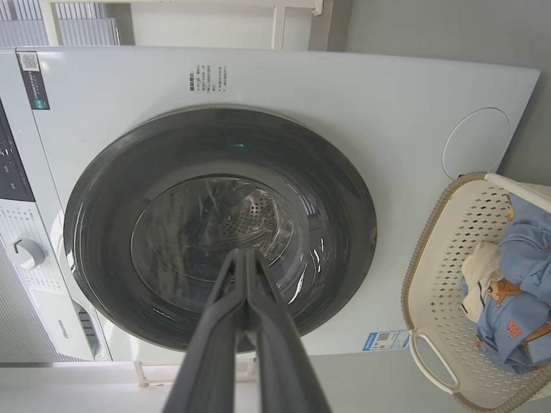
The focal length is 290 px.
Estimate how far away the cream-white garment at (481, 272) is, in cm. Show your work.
Real size ≈ 9.5 cm
Edges: (481, 242), (483, 309)
Apparent size = √((483 - 481)² + (309 - 242)²) = 67 px
Depth = focal length · real size / apparent size = 290 · 9.5 / 67 = 41.1 cm
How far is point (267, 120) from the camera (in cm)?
34.0
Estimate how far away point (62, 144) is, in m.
0.374
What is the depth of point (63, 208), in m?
0.418
